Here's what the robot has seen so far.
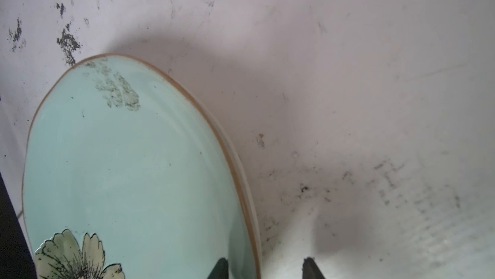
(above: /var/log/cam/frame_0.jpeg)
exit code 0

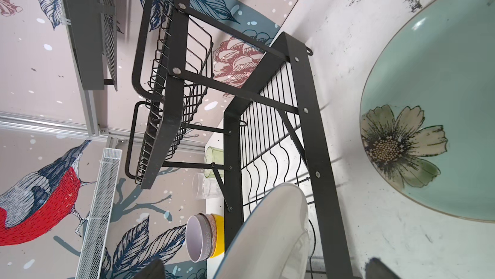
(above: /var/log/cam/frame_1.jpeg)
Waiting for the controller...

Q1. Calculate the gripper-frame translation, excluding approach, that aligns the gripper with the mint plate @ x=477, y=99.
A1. Right: 19.8cm / up: 4.4cm.

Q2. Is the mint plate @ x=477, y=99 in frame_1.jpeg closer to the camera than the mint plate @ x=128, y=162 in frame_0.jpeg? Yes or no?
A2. No.

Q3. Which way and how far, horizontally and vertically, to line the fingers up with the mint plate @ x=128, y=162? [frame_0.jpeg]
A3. Left: 8.8cm / up: 2.3cm.

